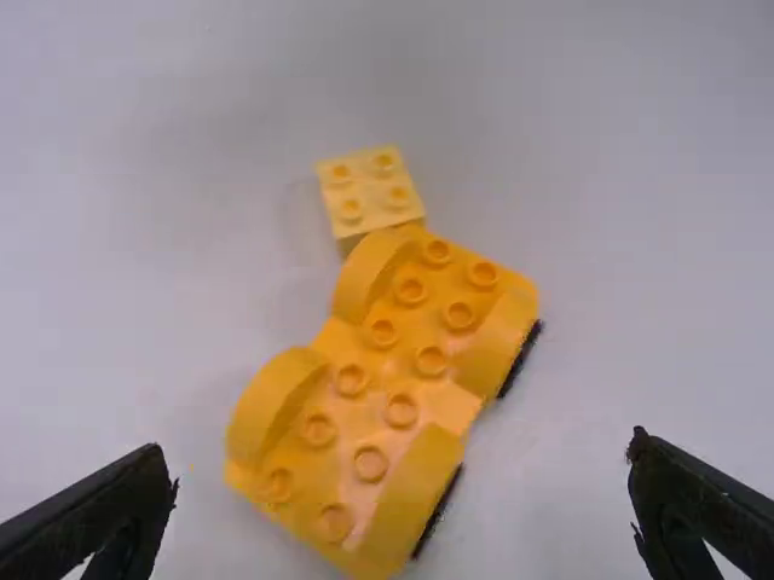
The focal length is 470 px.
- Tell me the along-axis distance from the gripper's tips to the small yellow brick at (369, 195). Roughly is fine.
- Around 9 cm to go.
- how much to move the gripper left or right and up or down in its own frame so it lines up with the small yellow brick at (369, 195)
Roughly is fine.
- It's 1 cm left and 3 cm up.
